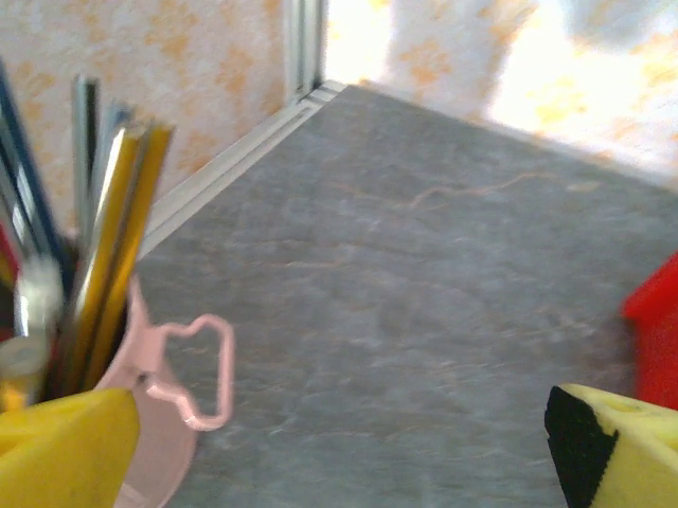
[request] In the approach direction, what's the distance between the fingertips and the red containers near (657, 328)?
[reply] About 14.5 centimeters.
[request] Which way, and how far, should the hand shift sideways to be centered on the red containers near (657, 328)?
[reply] 19.8 centimeters right.
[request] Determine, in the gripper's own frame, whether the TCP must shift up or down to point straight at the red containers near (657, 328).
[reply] Down.
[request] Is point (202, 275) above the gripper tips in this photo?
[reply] Yes.
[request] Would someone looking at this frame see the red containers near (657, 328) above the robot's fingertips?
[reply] Yes.
